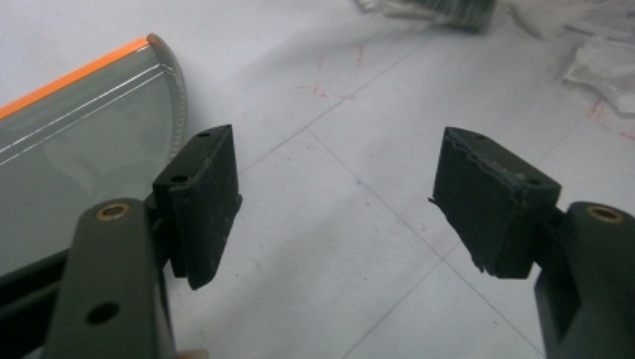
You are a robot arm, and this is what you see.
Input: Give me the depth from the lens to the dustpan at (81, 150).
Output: It's roughly 17 cm from the lens.
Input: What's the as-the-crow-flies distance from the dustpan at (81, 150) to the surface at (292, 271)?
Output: Around 13 cm.
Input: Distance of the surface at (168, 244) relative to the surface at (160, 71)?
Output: They're about 15 cm apart.
